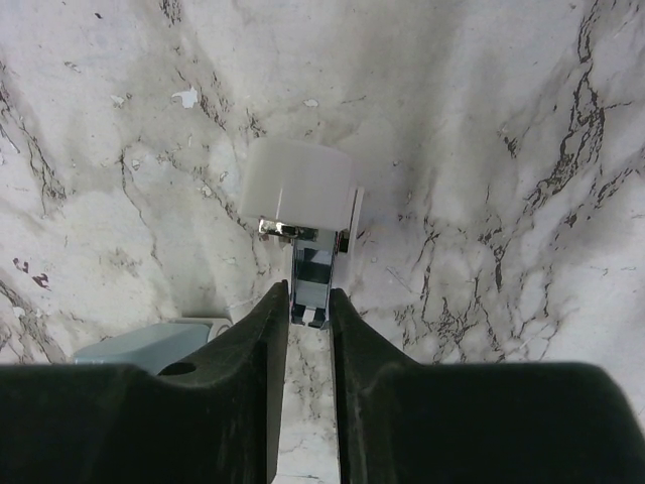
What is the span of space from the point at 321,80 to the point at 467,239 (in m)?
0.078

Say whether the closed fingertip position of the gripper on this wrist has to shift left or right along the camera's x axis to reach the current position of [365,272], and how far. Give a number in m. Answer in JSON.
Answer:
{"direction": "right", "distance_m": 0.022}

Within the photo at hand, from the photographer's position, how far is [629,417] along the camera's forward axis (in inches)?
1.19

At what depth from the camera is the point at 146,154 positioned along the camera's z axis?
6.00 inches

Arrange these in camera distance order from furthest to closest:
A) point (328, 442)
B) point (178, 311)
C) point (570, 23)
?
1. point (328, 442)
2. point (178, 311)
3. point (570, 23)

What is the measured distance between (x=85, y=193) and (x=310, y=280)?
0.343ft

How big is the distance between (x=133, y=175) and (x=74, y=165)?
0.026 meters

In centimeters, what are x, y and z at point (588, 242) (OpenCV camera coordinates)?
(9.5, -0.1, 14.2)

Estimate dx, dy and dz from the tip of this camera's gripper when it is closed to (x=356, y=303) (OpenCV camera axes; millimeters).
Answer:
(19, 6, 24)

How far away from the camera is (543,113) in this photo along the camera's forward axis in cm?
12.3

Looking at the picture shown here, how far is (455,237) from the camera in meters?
0.149

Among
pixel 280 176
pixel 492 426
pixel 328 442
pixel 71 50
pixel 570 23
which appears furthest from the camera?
pixel 328 442

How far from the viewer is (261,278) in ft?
0.573

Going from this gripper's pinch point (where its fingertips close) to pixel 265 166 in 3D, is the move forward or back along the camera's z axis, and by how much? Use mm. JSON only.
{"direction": "back", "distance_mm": 60}

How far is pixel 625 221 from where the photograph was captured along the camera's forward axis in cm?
13.6

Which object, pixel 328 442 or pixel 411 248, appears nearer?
pixel 411 248

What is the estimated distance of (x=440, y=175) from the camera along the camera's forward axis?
138 mm

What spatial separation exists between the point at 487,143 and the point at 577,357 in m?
0.107

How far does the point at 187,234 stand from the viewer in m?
0.169

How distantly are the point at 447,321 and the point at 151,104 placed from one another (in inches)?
5.73

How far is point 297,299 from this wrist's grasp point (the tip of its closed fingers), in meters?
0.007

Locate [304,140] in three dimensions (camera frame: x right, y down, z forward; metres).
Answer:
(-0.007, -0.037, 0.140)

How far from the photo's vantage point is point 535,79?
0.387 ft

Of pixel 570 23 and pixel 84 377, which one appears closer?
pixel 84 377

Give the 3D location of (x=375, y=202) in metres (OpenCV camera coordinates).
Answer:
(0.018, -0.016, 0.147)

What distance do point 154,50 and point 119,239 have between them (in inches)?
3.34

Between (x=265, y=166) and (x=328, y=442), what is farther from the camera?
(x=328, y=442)
